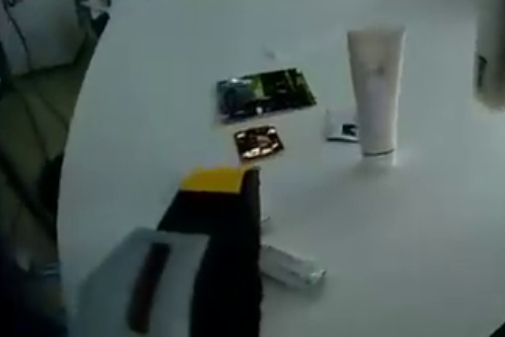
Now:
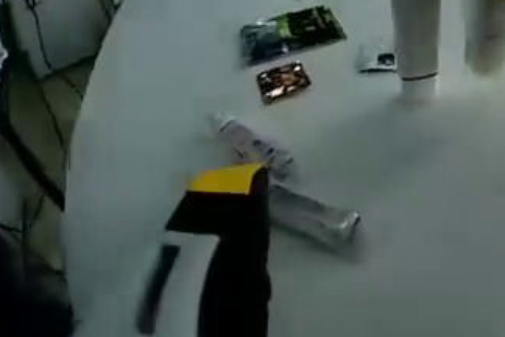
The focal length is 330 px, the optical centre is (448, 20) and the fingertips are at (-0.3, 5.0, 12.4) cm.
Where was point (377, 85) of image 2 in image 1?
[342, 153]
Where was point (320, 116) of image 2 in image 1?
[292, 178]
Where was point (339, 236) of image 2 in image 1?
[309, 282]
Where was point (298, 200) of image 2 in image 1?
[274, 252]
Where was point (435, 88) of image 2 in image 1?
[393, 160]
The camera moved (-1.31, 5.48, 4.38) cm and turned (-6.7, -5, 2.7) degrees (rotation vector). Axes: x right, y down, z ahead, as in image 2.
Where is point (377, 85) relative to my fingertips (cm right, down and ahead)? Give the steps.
In image 1: (342, 153)
Lens distortion: too large to triangulate
Depth by eye: about 36.5 cm
Right of the camera: about -8.1 cm
Down from the camera: about 7.4 cm
From the fingertips = (right, down, depth) - fingertips = (-8.1, 7.4, 36.5) - (-0.3, 5.0, 12.4) = (-7.8, 2.4, 24.1) cm
If I closed now, would that point be between the fingertips? no
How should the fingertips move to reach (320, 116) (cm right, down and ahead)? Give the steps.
In image 1: (292, 178)
Lens distortion: too large to triangulate
Depth by eye: about 31.4 cm
Right of the camera: about -13.4 cm
Down from the camera: about 10.0 cm
From the fingertips = (right, down, depth) - fingertips = (-13.4, 10.0, 31.4) - (-0.3, 5.0, 12.4) = (-13.1, 5.0, 19.0) cm
If I closed now, would that point be between the fingertips? no
